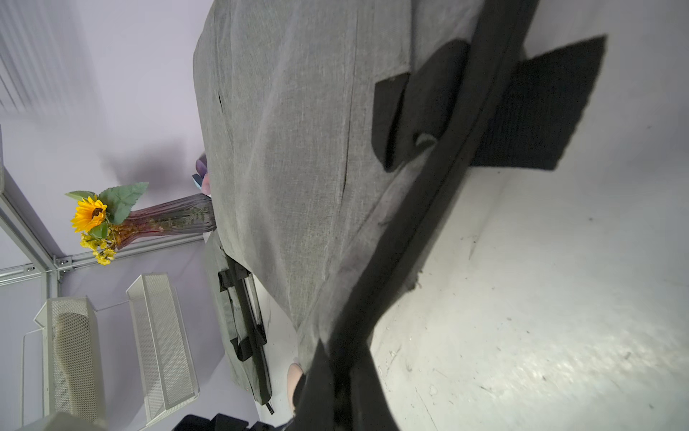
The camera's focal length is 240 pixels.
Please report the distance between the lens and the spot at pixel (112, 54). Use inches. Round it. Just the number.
17

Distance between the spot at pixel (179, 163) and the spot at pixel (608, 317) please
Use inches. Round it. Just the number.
32

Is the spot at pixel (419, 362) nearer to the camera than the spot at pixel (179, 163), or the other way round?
spot at pixel (419, 362)

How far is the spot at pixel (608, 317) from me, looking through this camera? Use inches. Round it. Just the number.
4

